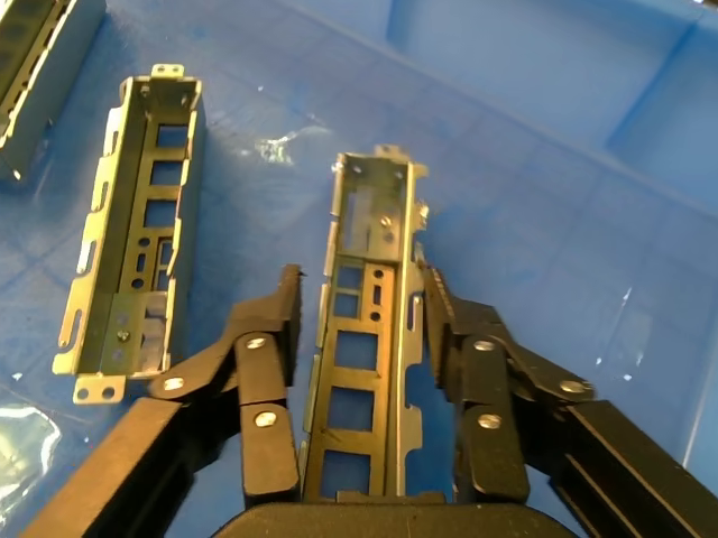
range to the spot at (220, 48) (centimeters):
24.6
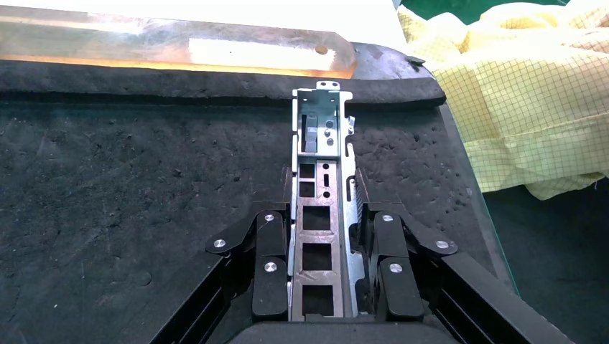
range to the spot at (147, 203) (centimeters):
15.7
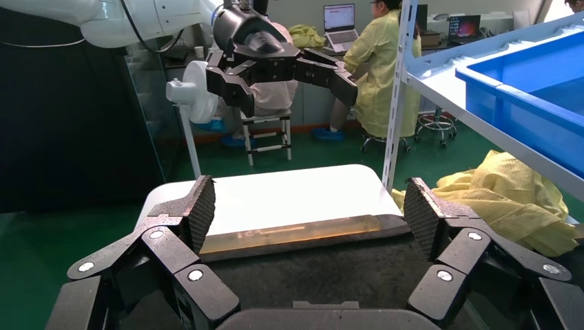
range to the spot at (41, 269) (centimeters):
159.4
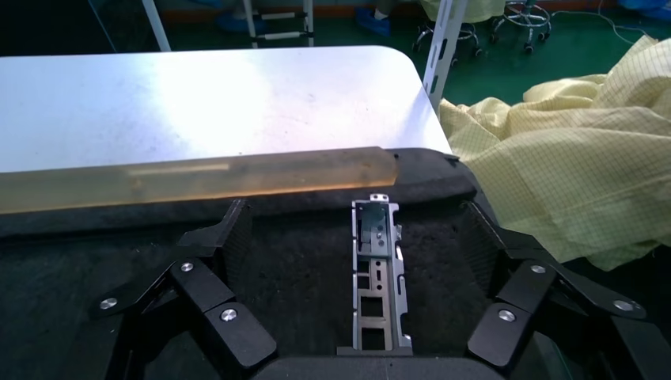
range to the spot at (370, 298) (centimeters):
23.0
